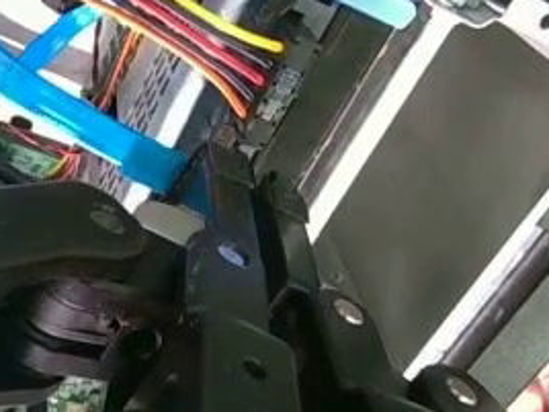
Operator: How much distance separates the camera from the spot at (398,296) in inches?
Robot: 10.0 in
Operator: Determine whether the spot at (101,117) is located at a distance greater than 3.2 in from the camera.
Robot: Yes
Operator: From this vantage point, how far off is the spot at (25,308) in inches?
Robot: 4.1 in
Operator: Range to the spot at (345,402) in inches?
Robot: 4.1 in
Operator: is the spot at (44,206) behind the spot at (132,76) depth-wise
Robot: No
